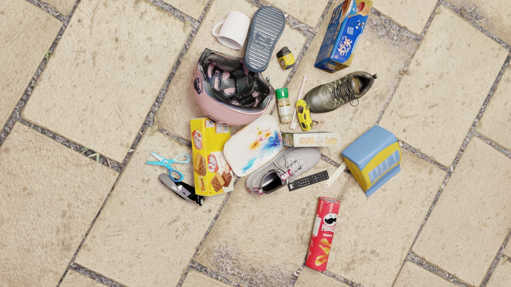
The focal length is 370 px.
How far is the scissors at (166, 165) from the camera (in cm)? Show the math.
Opposite edges: (145, 162), (189, 162)
True span across the line of sight ≈ 13.3 cm
Span in the image = 189 - 145 = 44 px
Distance = focal length * true span / span in the image = 370 * 13.3 / 44 = 111.8 cm
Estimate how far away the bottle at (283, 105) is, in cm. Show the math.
Opposite edges: (281, 88), (287, 123)
True span across the line of sight ≈ 11.3 cm
Span in the image = sqrt((287 - 281)^2 + (123 - 88)^2) = 36 px
Distance = focal length * true span / span in the image = 370 * 11.3 / 36 = 116.1 cm
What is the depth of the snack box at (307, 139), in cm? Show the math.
Opposite edges: (282, 140), (340, 139)
True span across the line of sight ≈ 17.7 cm
Span in the image = sqrt((340 - 282)^2 + (140 - 139)^2) = 58 px
Distance = focal length * true span / span in the image = 370 * 17.7 / 58 = 112.9 cm
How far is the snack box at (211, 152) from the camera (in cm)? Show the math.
Opposite edges: (206, 118), (212, 195)
True span across the line of sight ≈ 23.6 cm
Span in the image = sqrt((212 - 206)^2 + (195 - 118)^2) = 77 px
Distance = focal length * true span / span in the image = 370 * 23.6 / 77 = 113.4 cm
